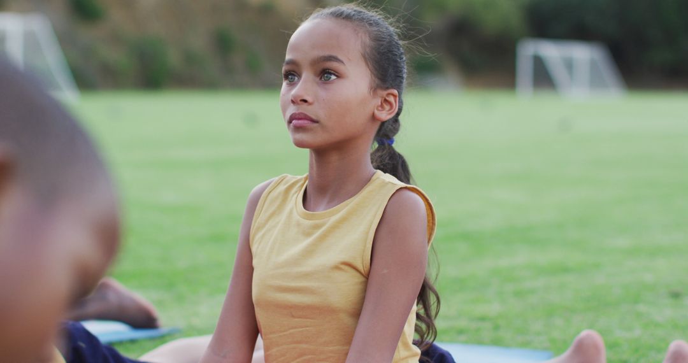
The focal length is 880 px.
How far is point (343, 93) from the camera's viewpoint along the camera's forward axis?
6.71 ft

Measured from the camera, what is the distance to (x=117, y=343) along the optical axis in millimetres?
3375

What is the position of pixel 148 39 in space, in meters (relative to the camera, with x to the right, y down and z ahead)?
(-7.72, -5.60, 34.84)

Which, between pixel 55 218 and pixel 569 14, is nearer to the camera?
pixel 55 218

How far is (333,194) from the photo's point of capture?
212 cm

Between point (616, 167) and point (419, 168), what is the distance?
84.4 inches

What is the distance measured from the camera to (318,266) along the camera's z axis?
1.97 meters

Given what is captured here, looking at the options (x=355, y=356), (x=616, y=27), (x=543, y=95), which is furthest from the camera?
(x=616, y=27)

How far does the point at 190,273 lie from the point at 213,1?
1456 inches

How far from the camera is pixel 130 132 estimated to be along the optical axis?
13.5 meters

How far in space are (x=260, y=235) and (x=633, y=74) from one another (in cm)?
4721

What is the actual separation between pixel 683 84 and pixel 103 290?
4702 centimetres

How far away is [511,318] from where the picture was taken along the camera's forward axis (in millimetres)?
3775

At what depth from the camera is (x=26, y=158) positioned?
646 millimetres

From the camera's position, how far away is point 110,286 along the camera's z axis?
3363mm

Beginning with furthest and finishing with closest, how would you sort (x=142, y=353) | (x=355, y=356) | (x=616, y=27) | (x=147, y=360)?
(x=616, y=27) > (x=142, y=353) > (x=147, y=360) > (x=355, y=356)

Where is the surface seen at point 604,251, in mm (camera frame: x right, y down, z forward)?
(1515, 405, 5117)

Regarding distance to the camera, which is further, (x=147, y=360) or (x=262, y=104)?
(x=262, y=104)

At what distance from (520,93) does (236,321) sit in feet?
113

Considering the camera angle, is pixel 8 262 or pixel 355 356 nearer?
pixel 8 262

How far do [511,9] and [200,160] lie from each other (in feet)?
129

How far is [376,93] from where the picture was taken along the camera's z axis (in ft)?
6.91

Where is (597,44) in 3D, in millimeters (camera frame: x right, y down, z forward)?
(13434, -7249, 46750)
